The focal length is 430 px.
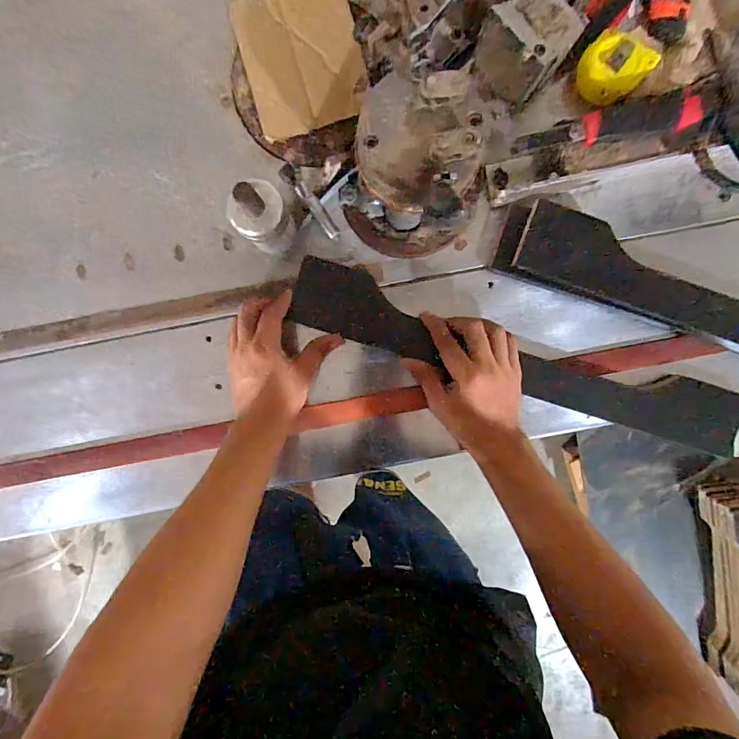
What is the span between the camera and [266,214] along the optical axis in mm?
426

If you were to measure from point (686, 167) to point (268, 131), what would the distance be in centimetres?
46.9

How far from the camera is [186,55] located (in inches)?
20.21

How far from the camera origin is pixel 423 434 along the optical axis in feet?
1.794

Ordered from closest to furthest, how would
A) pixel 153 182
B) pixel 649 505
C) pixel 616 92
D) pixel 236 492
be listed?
1. pixel 236 492
2. pixel 616 92
3. pixel 153 182
4. pixel 649 505

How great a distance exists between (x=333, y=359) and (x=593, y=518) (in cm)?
118.9

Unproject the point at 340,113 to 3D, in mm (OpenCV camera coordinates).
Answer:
(-34, -296, 503)

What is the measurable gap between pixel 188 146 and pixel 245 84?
9.8 cm

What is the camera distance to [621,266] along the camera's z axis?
1.752 ft

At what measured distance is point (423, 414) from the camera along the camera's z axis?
1.785ft

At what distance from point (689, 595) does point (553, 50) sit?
1.538 m

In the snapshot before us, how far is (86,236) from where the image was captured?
0.536 m

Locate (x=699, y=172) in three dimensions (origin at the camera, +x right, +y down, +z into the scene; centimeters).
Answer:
(35.5, -21.1, 46.7)

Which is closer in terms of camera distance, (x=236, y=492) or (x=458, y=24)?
(x=236, y=492)

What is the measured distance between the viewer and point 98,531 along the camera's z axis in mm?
1481

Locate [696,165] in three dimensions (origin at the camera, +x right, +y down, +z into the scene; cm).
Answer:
(35.0, -21.8, 46.5)

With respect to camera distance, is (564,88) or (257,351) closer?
(257,351)

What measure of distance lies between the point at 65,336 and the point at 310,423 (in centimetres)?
31.8

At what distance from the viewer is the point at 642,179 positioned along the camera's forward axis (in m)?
0.510

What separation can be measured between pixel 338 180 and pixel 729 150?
419 millimetres

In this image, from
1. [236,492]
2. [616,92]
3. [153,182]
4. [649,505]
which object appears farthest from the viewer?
[649,505]

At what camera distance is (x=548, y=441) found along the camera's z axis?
1418 millimetres
